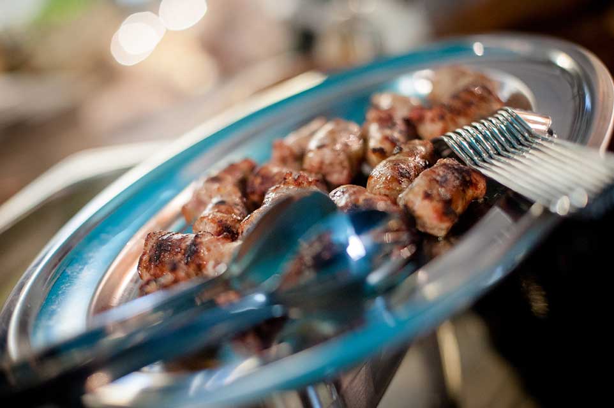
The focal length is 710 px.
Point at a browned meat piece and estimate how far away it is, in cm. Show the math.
Pixel: (182, 257)
Opposite edges: (137, 268), (239, 243)
Apparent span = sqrt((239 - 137)^2 + (268 - 243)^2) = 105 px
Real span: about 5.5 cm
Distance = focal length * real span / apparent span = 710 * 5.5 / 105 = 37.2 cm
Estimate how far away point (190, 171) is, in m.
0.493
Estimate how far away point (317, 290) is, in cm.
30.9
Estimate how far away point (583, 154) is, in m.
0.331
